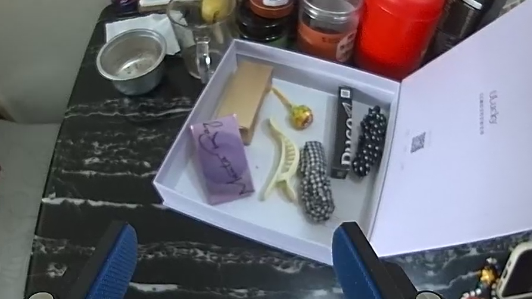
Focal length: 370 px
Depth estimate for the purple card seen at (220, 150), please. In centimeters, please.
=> 39.7cm
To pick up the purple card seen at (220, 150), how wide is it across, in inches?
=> 2.0in
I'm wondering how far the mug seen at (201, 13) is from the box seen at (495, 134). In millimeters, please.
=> 471mm
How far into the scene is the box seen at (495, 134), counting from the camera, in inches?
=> 9.1in
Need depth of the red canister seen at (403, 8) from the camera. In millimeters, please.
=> 376mm
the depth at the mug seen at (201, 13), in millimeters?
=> 576mm
